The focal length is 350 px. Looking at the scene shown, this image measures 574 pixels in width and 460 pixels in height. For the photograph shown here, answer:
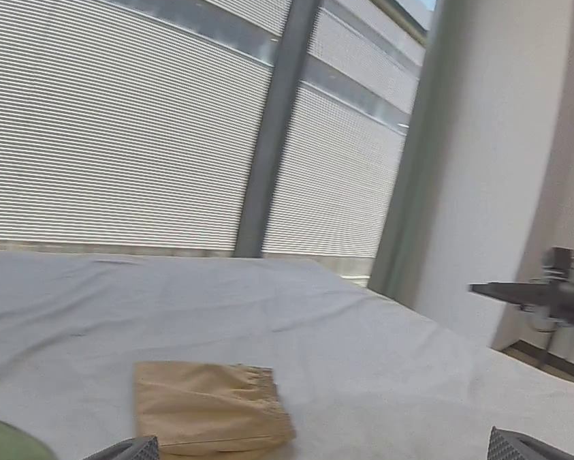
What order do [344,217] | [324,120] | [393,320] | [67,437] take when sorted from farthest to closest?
[344,217] → [324,120] → [393,320] → [67,437]

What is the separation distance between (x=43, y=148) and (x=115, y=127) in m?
0.281

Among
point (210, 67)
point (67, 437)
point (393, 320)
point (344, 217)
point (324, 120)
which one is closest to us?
point (67, 437)

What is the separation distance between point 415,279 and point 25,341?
84.57 inches

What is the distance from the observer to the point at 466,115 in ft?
6.696

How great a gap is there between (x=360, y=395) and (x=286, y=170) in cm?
128.2

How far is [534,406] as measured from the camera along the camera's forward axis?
2.385ft

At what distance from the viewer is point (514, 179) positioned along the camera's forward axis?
183.1cm

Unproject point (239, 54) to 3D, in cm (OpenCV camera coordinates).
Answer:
(-22.9, -81.5, 156.4)

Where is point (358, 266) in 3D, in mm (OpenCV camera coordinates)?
(465, 232, 2253)

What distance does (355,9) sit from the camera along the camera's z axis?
1.826 meters

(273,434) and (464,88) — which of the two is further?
(464,88)

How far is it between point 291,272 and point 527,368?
1.049 meters

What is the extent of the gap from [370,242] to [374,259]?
0.129m

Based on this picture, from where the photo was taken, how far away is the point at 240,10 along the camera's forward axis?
59.33 inches

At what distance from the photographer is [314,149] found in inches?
72.78

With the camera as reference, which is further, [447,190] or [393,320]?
[447,190]

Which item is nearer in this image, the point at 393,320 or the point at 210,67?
the point at 393,320

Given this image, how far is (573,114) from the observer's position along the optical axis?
1878 millimetres

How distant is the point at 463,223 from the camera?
2.036 metres

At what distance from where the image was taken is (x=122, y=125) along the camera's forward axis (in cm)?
130.9

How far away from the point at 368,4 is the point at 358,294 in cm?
168.2

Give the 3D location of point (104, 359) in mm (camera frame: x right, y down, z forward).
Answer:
(-355, 240, 610)
